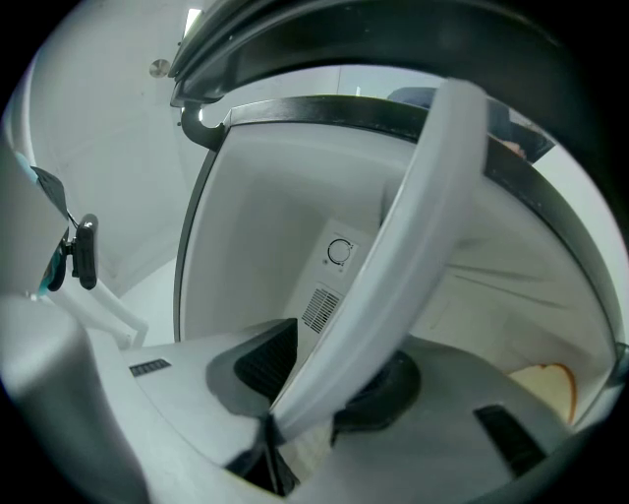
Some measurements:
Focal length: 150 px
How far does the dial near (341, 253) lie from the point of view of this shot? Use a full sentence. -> The dial near (341, 253) lies at roughly 25.5 centimeters from the camera.
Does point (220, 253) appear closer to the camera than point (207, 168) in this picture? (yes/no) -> no
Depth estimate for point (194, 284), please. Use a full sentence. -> The distance from the camera to point (194, 284) comes out to 10.7 centimeters.
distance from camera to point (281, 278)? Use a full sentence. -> The depth at point (281, 278) is 23.3 centimeters.
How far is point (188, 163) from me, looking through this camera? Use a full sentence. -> From where the picture was taken, point (188, 163) is about 139.9 centimeters away.
